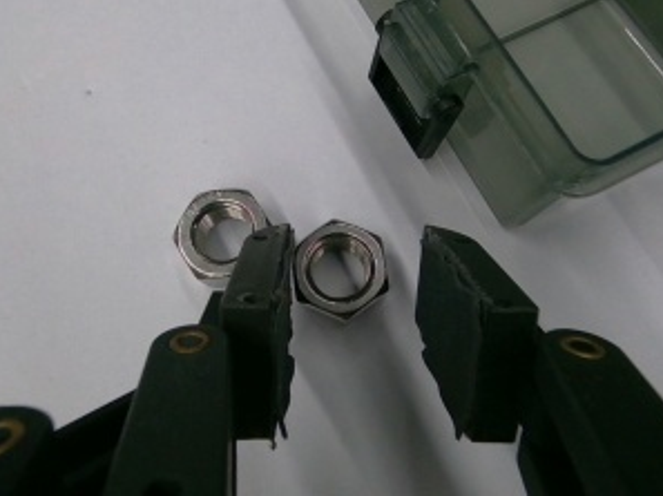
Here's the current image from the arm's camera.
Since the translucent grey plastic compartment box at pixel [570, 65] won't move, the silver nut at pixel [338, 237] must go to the right in the image to meet it.
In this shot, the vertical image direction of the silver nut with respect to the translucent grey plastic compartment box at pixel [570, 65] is down.
